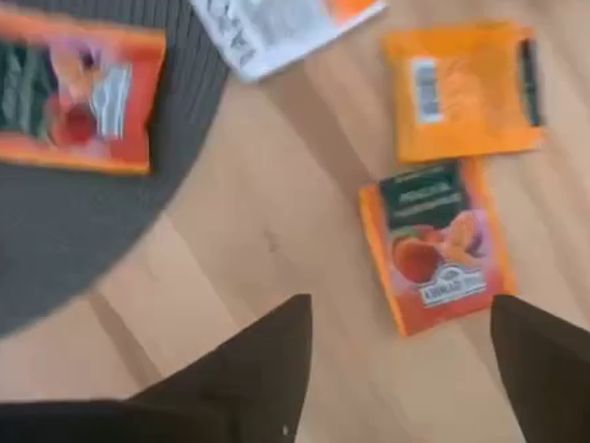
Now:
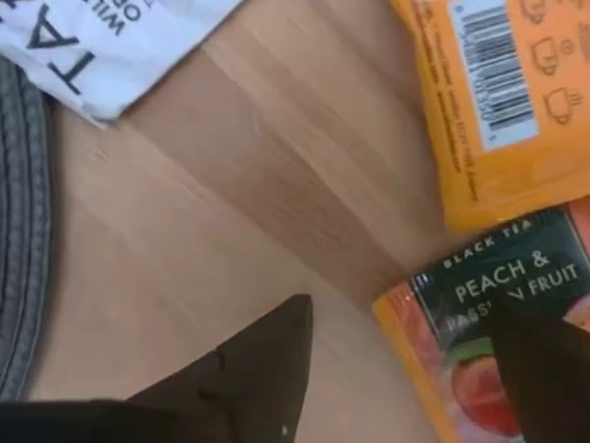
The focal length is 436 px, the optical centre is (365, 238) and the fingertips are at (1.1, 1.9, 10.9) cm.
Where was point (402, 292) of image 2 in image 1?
[373, 189]
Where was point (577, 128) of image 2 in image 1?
[460, 124]
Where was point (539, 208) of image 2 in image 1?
[442, 157]
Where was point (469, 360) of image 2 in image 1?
[402, 238]
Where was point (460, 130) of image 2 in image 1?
[410, 111]
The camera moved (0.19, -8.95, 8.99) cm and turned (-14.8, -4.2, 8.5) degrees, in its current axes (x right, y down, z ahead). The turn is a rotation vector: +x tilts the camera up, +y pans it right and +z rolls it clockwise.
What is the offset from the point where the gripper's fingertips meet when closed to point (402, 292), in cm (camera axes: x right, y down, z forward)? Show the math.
Same point in image 1: (373, 189)
Lens distortion: small
With the camera's turn undone = (373, 189) rotated by (14.8, 4.2, -8.5) degrees = (390, 66)
Shift in y = 66 − 292 = -226 px
Pixels from centre = 66 − 238 = -172 px
Depth = (focal length × move down − pixels from centre × move ahead) / shift = (436 × (-8.95) − (-172) × 8.99) / (-226) = (-3902.2 − (-1546.28)) / (-226) = -2355.92 / (-226) = 10.4 cm
Right of the camera = (x − centre x) × depth / focal length = (402 − 365) × 10.4 / 436 = 0.9 cm
Down from the camera = (y − centre y) × depth / focal length = (292 − 238) × 10.4 / 436 = 1.3 cm
Offset = (right, down, depth) − fingertips = (0.9, 1.3, 10.4) − (1.1, 1.9, 10.9) = (-0.2, -0.6, -0.5) cm
Between the fingers? yes
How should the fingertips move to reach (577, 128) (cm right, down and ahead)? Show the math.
Same point in image 1: (460, 124)
Lens distortion: small
With the camera's turn undone = (460, 124) rotated by (14.8, 4.2, -8.5) degrees = (478, -29)
Shift in y = -29 − 128 = -157 px
Pixels from centre = -29 − 238 = -267 px
Depth = (focal length × move down − pixels from centre × move ahead) / shift = (436 × (-8.95) − (-267) × 8.99) / (-157) = (-3902.2 − (-2400.33)) / (-157) = -1501.87 / (-157) = 9.6 cm
Right of the camera = (x − centre x) × depth / focal length = (577 − 365) × 9.6 / 436 = 4.7 cm
Down from the camera = (y − centre y) × depth / focal length = (128 − 238) × 9.6 / 436 = -2.4 cm
Offset = (right, down, depth) − fingertips = (4.7, -2.4, 9.6) − (1.1, 1.9, 10.9) = (3.6, -4.3, -1.3) cm
Between the fingers? no
